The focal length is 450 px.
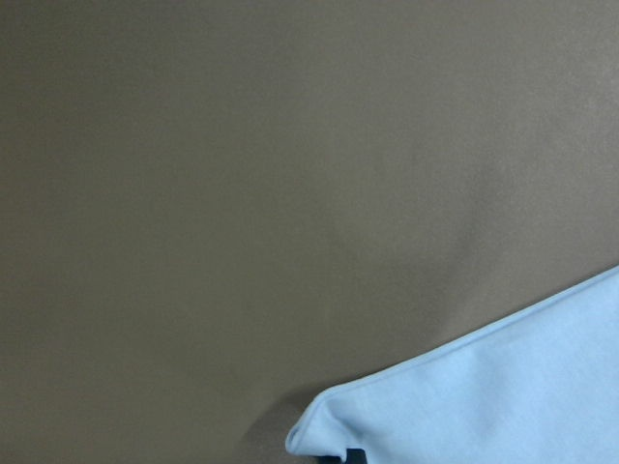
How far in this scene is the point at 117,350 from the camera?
15.6cm

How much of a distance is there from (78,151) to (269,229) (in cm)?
7.1

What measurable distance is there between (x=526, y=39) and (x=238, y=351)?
0.505 ft

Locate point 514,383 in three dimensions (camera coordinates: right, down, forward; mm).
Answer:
(74, 54, 164)

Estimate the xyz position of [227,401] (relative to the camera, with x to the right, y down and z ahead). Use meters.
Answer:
(-0.029, 0.059, 0.159)

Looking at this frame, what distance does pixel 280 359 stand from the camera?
160mm

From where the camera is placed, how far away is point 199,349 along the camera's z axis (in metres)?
0.158

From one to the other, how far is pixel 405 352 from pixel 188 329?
0.078 m

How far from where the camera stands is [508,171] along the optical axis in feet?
0.539

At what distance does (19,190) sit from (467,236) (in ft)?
0.517

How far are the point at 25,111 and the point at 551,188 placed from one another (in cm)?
18.8

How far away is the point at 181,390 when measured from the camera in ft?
0.518

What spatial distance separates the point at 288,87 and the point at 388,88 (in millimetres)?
36

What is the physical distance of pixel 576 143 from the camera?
16.6 centimetres

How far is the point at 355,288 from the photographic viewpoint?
6.36 inches

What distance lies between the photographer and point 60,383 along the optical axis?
15.5cm

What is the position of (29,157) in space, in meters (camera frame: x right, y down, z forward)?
(-0.096, -0.027, 0.153)

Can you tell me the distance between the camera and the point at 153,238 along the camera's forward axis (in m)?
0.157
